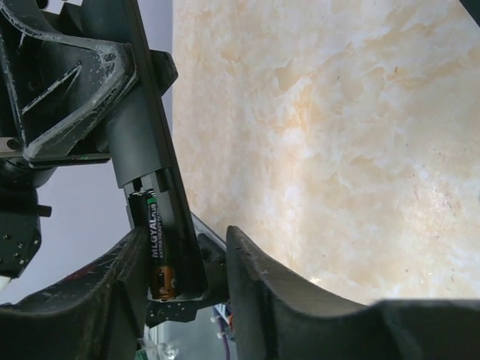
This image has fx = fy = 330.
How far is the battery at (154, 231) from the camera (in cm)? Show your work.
True span ≈ 4.6 cm
Endpoints: (148, 192), (165, 300)
Span in the image = √((165 − 148)² + (300 − 192)²) = 109 px
Distance from the camera = focal length × true span / span in the image = 330 × 4.6 / 109 = 13.9 cm
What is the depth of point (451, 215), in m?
0.216
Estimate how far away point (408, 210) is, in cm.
24.2
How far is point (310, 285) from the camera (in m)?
0.084
